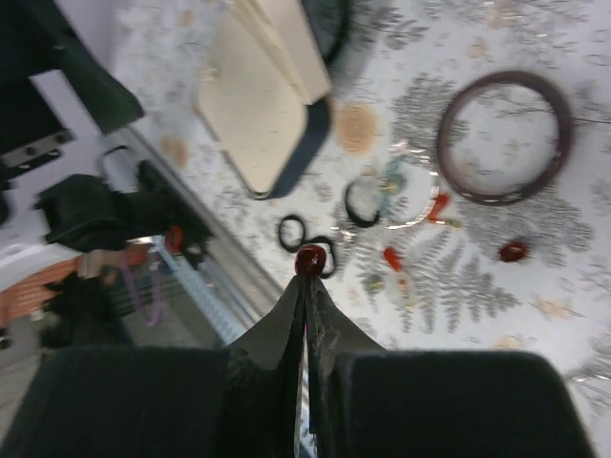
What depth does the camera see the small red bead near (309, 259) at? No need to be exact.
14 cm.
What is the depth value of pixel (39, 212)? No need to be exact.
41 cm.
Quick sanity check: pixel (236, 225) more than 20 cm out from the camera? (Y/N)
Y.
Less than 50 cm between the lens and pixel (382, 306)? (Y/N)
Y.
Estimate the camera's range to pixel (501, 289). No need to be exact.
24 cm.
